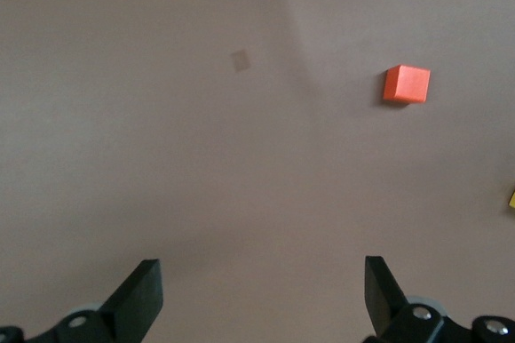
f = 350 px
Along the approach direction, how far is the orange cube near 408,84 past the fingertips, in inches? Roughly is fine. 14 in
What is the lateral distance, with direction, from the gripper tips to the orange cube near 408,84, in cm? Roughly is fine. 19 cm right
